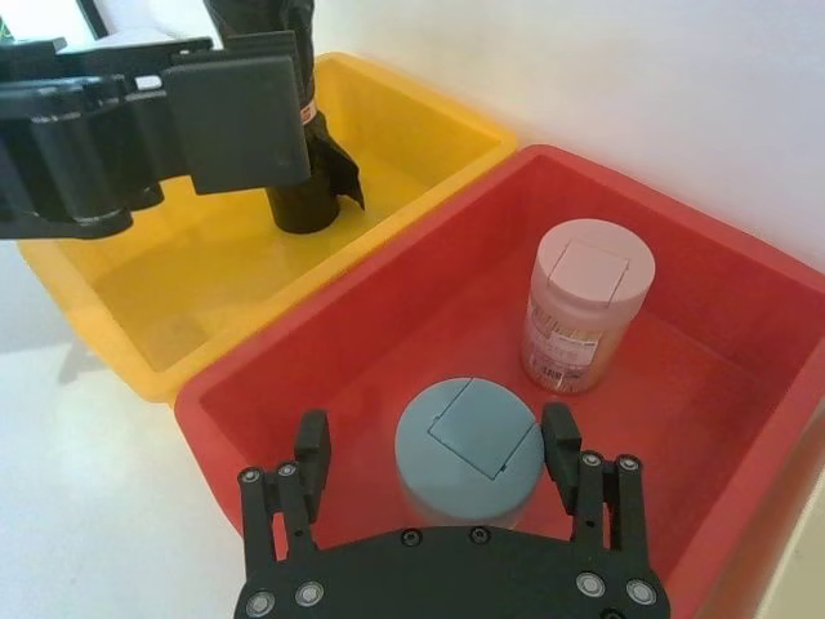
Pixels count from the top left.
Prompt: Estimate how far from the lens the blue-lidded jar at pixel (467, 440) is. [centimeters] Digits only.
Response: 15.9

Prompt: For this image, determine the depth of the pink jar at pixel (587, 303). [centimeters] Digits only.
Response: 20.6

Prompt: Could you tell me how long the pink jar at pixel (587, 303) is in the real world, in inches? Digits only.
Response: 3.4

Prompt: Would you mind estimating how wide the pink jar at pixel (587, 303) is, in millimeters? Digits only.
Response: 47

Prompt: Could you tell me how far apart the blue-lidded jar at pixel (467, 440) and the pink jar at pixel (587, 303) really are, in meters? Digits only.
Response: 0.084

